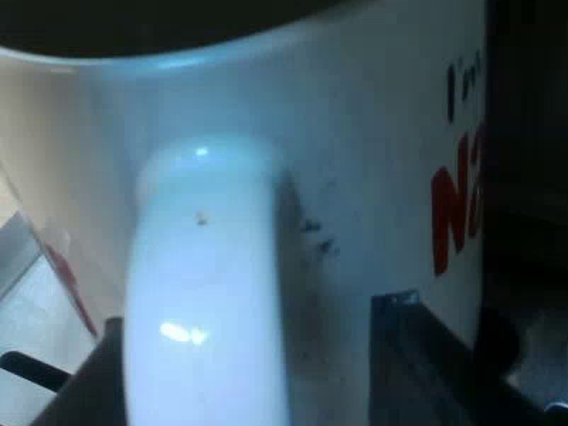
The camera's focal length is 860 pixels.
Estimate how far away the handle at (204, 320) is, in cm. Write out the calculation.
Real size ≈ 1.5 cm
Endpoints: (125, 323), (279, 318)
Size in the image = √((279 − 125)² + (323 − 318)²) = 154 px
Depth = focal length × real size ÷ size in the image = 860 × 1.5 ÷ 154 = 8.4 cm
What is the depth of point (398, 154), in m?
0.11
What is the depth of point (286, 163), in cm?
10.6
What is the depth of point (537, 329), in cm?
17.2
